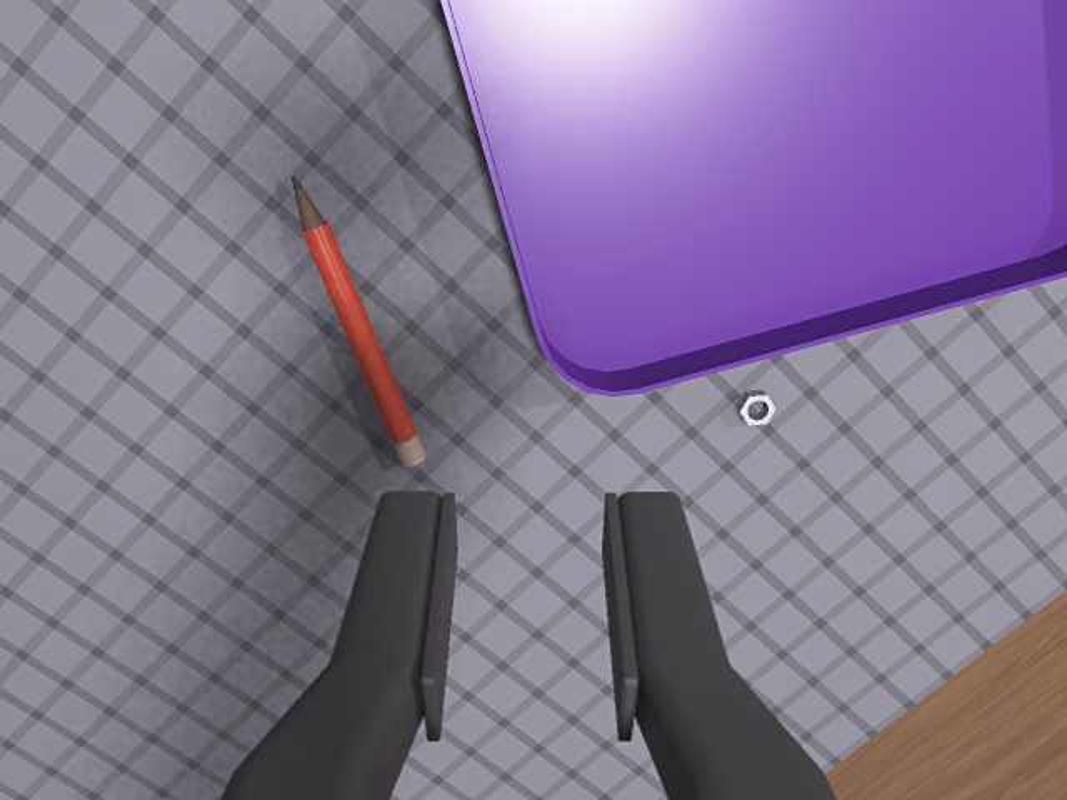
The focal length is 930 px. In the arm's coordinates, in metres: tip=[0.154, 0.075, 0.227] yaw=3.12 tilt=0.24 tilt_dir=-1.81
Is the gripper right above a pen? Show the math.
Pen: at (359, 330)
Going straight down, the gripper lands at: (497, 214)
Error right in the image ≈ -0.053 m
Error up in the image ≈ -0.042 m
Image right, in the arm's axes = (cos(yaw), sin(yaw)) = (cos(3.12), sin(3.12)) = (-1.000, 0.022)
Image up, in the arm's axes = (-sin(yaw), cos(yaw)) = (-0.022, -1.000)
Move = error right × image right + error up × image up = -0.053 × (-1.000, 0.022) + (-0.042) × (-0.022, -1.000) = (0.054, 0.041) m
Target = tip + move = (0.154, 0.075) + (0.054, 0.041) = (0.208, 0.116) m
Distance to move = √(0.054² + 0.041²) = 0.068 m
Lined up (within 0.02 m)? 0.068 ≥ 0.02, so no
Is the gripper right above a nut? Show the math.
Nut: at (762, 414)
Going straight down, the gripper lands at: (497, 214)
Error right in the image ≈ 0.109 m
Error up in the image ≈ -0.082 m
Image right, in the arm's axes = (cos(yaw), sin(yaw)) = (cos(3.12), sin(3.12)) = (-1.000, 0.022)
Image up, in the arm's axes = (-sin(yaw), cos(yaw)) = (-0.022, -1.000)
Move = error right × image right + error up × image up = 0.109 × (-1.000, 0.022) + (-0.082) × (-0.022, -1.000) = (-0.107, 0.084) m
Target = tip + move = (0.154, 0.075) + (-0.107, 0.084) = (0.047, 0.159) m
Distance to move = √((-0.107)² + 0.084²) = 0.136 m
Lined up (within 0.02 m)? 0.136 ≥ 0.02, so no
